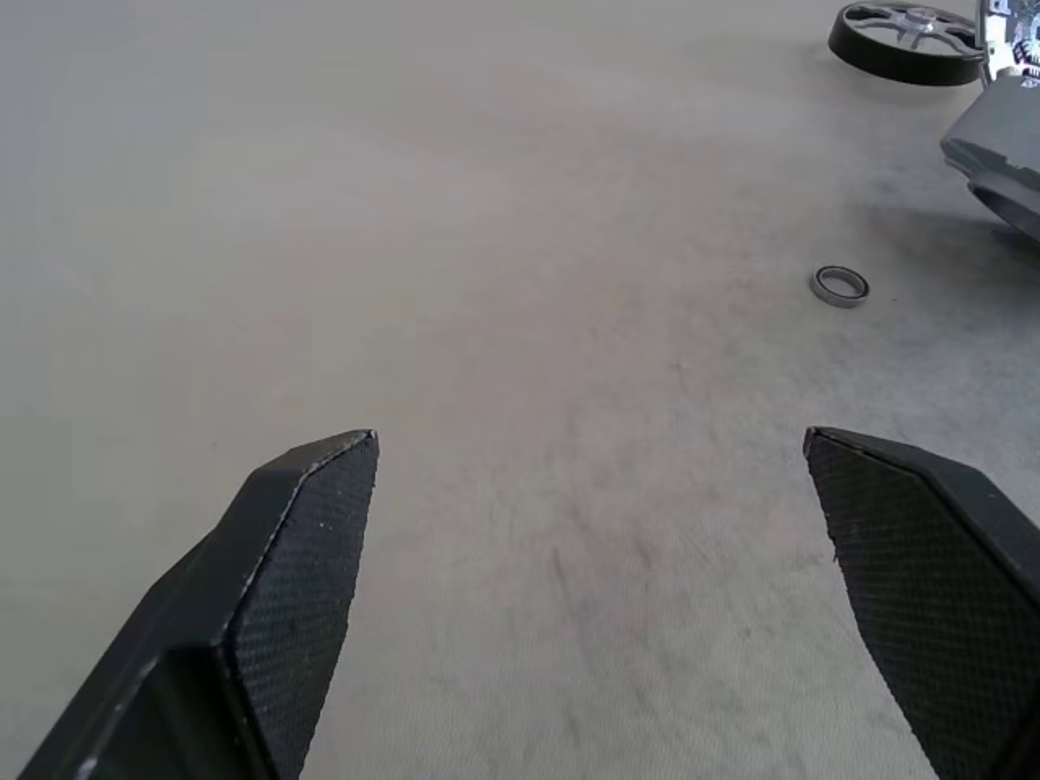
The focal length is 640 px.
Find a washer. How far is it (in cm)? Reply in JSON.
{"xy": [839, 283], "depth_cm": 22.0}
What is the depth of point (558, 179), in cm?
25.3
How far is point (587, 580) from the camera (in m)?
0.147
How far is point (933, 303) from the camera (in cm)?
21.7
